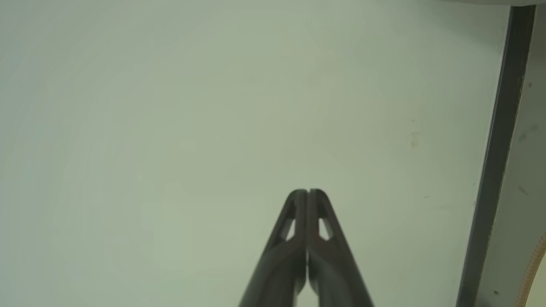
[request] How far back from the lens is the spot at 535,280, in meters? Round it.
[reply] About 0.37 m from the camera.
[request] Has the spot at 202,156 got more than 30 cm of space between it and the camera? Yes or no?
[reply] Yes.
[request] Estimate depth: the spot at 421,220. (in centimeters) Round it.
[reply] Estimated at 65 cm.
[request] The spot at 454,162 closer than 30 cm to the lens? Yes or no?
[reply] No.
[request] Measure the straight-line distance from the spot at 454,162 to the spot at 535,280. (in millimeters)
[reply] About 285 mm, straight-line.
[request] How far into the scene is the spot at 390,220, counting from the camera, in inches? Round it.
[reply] The spot at 390,220 sits about 26 in away.
